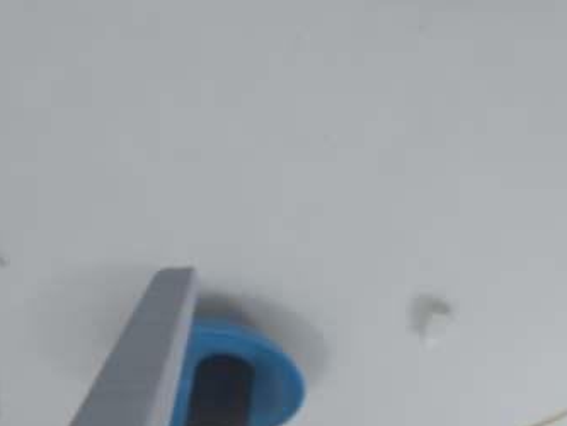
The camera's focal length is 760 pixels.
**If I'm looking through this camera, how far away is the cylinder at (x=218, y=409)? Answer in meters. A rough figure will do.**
approx. 0.58 m

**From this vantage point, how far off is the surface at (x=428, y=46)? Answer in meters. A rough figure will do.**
approx. 0.42 m

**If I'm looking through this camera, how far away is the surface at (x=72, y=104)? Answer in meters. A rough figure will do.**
approx. 0.47 m

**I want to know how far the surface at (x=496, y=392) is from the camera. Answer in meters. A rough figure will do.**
approx. 0.64 m

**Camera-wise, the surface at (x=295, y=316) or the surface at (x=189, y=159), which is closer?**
the surface at (x=189, y=159)

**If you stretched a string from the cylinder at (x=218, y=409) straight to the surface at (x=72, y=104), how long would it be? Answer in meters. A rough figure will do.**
approx. 0.24 m

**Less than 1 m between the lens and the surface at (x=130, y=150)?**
yes

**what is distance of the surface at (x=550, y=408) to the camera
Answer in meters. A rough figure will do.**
approx. 0.66 m

